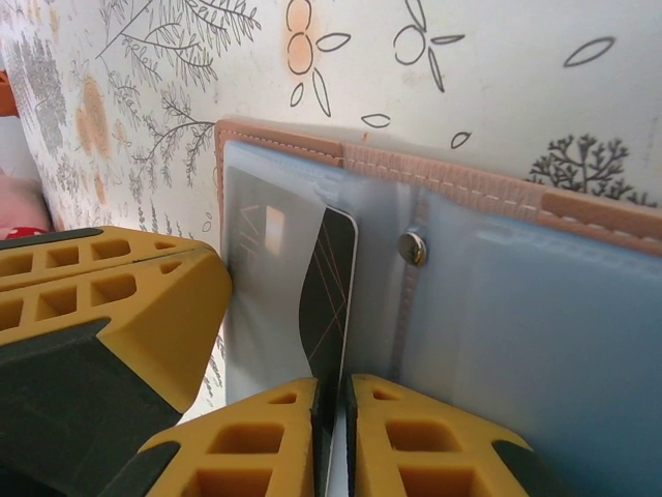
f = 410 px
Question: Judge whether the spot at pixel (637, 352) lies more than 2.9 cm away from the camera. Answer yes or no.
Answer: Yes.

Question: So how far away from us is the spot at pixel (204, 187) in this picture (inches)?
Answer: About 5.9 in.

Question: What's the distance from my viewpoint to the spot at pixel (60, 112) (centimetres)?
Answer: 31.0 cm, roughly.

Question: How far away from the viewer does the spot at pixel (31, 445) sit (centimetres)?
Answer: 8.8 cm from the camera.

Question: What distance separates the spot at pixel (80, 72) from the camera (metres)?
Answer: 0.240 m, roughly.

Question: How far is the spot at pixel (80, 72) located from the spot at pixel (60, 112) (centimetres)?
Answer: Just about 9.2 cm.

